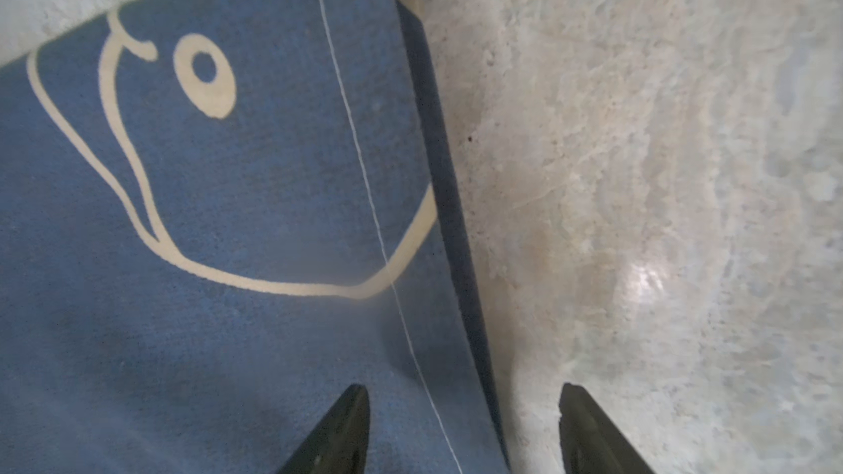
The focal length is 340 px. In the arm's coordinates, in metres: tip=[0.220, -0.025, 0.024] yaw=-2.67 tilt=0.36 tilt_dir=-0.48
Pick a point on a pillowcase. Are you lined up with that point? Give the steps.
Pillowcase: pixel (204, 200)
Going straight down, the gripper lands at: (474, 371)
Error right in the picture ~ -0.086 m
Error up in the picture ~ 0.047 m
Picture right, in the arm's axes = (cos(yaw), sin(yaw)) = (cos(-2.67), sin(-2.67)) = (-0.891, -0.454)
Picture up, in the arm's axes = (-sin(yaw), cos(yaw)) = (0.454, -0.891)
Move = error right * picture right + error up * picture up = -0.086 * (-0.891, -0.454) + 0.047 * (0.454, -0.891) = (0.098, -0.003) m
New position = tip + move = (0.220, -0.025) + (0.098, -0.003) = (0.318, -0.028) m
Length of the move = sqrt(0.098**2 + (-0.003)**2) = 0.098 m
Lined up (within 0.02 m)? 0.098 >= 0.02, so no
